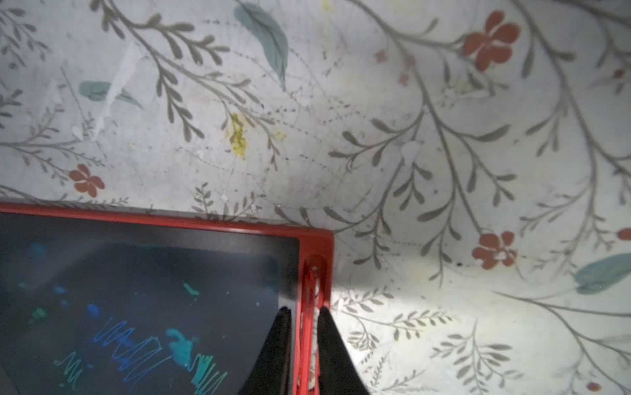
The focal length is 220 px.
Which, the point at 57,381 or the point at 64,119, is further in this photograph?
the point at 57,381

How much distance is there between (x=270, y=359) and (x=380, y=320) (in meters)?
0.066

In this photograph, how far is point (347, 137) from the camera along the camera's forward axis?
0.273 ft

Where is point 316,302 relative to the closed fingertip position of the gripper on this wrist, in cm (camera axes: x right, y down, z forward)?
(0.4, -0.2, 1.1)

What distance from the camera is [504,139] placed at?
3.14 inches

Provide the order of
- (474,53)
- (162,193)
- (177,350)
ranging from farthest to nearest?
(177,350), (162,193), (474,53)

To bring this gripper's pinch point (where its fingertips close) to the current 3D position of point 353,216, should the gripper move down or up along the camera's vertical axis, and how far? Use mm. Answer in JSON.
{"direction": "up", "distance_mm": 42}

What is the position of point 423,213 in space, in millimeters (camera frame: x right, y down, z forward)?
(49, 8, 91)

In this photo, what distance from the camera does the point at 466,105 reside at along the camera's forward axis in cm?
7.7

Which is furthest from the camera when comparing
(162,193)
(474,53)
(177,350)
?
(177,350)

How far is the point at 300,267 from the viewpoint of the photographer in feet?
0.323

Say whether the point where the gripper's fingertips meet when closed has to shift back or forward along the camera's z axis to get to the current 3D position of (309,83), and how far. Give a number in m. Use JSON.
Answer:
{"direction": "back", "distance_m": 0.017}

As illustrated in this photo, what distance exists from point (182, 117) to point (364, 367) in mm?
146

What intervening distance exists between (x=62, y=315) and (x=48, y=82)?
0.111m

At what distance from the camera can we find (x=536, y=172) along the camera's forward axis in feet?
0.271

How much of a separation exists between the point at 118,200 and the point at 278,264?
76 mm

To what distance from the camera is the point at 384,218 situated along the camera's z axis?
0.304 feet

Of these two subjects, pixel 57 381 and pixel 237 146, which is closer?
pixel 237 146

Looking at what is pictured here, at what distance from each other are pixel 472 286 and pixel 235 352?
0.122m

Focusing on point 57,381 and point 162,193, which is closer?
point 162,193

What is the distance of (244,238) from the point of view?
0.096 meters

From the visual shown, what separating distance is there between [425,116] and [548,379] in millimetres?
148

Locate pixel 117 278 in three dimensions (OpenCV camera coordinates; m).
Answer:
(-0.092, 0.039, 0.108)

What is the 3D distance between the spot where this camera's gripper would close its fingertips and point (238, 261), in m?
0.039

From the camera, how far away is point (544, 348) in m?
0.109

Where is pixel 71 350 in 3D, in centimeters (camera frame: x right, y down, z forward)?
(-13.4, 8.4, 12.6)

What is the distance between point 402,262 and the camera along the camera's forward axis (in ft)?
0.325
